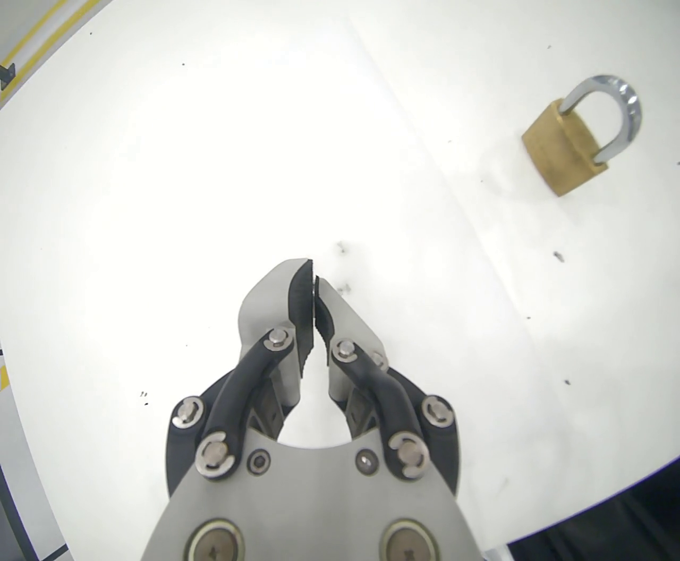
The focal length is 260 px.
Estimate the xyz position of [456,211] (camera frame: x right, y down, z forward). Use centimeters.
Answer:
(8.4, -4.5, 15.6)

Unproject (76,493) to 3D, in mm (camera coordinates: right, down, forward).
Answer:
(-219, 187, 198)

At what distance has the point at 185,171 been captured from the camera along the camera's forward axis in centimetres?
19.6

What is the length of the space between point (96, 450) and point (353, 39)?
0.386 m

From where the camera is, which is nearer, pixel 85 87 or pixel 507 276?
pixel 507 276

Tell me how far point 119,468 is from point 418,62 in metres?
0.382

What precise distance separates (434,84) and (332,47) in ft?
0.270

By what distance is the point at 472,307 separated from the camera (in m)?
0.151

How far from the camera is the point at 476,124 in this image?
158 millimetres

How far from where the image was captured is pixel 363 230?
16.5 cm

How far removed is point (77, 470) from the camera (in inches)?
7.86

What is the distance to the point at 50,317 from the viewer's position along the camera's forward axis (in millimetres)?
217

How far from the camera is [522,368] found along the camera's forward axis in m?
0.144

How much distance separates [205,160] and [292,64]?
0.099 meters

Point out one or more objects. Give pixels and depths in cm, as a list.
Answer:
- small brass padlock (568, 154): 12.5 cm

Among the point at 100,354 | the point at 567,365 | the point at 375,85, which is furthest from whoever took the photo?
the point at 100,354

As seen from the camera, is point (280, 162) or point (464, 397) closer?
point (464, 397)

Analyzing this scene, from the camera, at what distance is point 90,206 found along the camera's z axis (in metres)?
0.215
